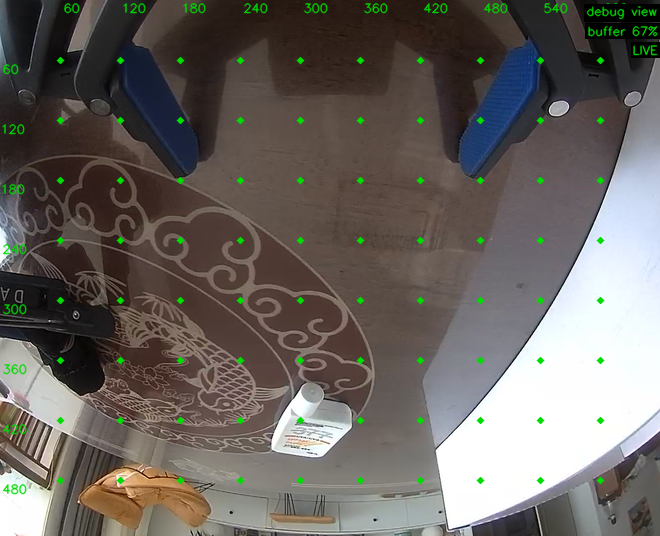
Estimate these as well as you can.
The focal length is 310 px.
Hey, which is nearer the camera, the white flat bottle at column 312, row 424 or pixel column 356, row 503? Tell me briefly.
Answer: The closer one is the white flat bottle at column 312, row 424.
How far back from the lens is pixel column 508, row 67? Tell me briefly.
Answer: Roughly 63 millimetres.
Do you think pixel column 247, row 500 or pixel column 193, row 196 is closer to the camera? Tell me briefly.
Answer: pixel column 193, row 196
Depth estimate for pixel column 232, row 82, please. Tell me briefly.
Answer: Approximately 95 millimetres.
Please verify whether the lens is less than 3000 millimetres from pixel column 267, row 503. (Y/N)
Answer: Y
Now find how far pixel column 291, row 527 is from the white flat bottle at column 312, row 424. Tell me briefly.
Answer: Straight line: 2621 millimetres.
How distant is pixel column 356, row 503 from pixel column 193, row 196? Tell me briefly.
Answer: Just about 2857 millimetres.
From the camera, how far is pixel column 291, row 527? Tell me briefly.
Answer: It's 1871 millimetres away.
